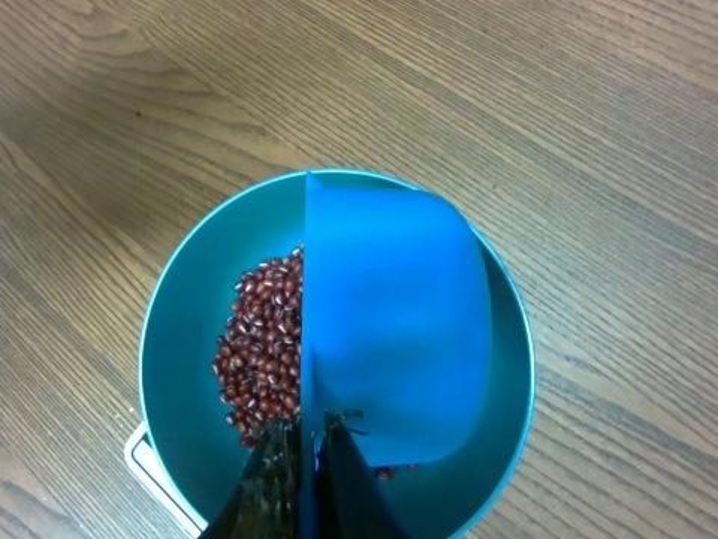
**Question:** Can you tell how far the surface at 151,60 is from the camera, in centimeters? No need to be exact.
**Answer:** About 35 cm.

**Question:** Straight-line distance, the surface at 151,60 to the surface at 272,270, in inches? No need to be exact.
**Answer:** About 8 in.

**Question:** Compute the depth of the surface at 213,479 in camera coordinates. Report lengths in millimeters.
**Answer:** About 216 mm.

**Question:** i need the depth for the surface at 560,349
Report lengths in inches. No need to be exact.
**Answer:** About 12 in.

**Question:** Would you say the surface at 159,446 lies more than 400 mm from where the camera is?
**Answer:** No.

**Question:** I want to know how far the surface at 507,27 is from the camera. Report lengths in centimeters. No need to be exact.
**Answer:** About 33 cm.

